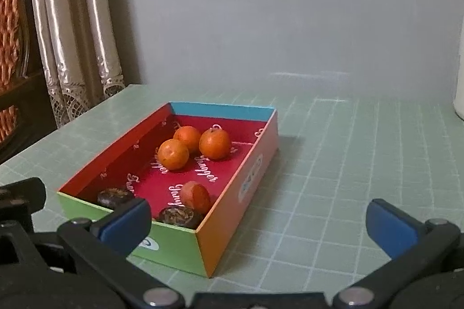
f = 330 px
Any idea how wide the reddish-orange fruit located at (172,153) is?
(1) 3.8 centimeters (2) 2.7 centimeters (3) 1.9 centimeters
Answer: 1
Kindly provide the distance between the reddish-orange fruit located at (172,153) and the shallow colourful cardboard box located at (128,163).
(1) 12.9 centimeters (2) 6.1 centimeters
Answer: 2
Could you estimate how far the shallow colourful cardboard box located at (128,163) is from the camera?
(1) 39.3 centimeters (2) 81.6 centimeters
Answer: 1
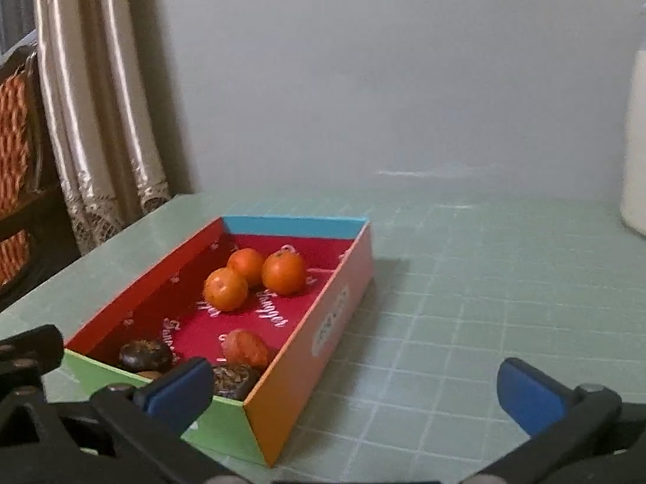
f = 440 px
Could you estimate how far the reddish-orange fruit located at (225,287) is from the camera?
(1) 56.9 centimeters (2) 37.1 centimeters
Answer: 2
